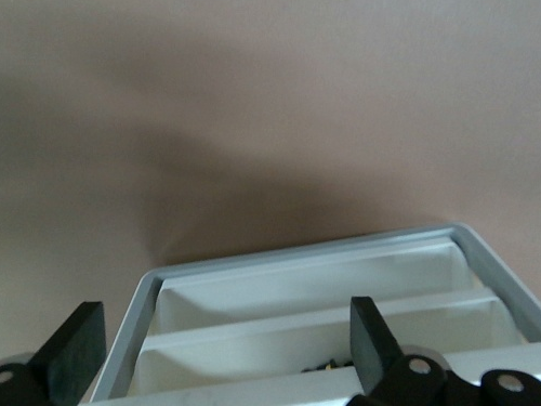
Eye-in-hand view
**Question:** how far in front of the tool tip is the drawer fronts at (318, 302), along the approach
Answer in a sentence.
**Answer:** Moving straight along its axis, the tool tip reaches the level of the drawer fronts at (318, 302) after 7.2 inches.

**Question:** By how much, and which way, is the drawer fronts at (318, 302) off to the side of the gripper? Answer in a sentence.
**Answer:** Measured sideways from the fingers, the position of the drawer fronts at (318, 302) is 2.5 inches to the right.

